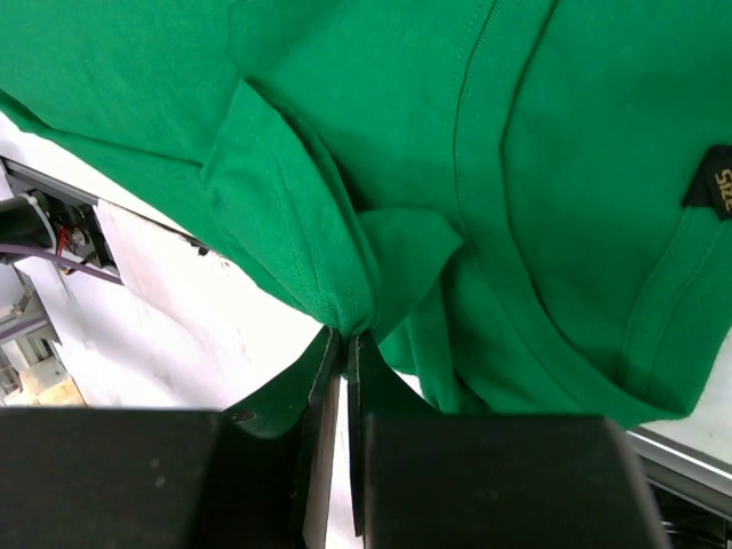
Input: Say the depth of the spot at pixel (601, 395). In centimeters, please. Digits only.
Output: 16.1
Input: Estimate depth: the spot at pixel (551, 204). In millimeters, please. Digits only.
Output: 147
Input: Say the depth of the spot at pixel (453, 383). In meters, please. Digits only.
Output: 0.200
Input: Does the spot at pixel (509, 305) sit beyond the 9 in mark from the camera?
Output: No
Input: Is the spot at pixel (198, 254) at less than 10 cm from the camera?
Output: No
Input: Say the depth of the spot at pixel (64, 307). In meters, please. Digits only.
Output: 0.673
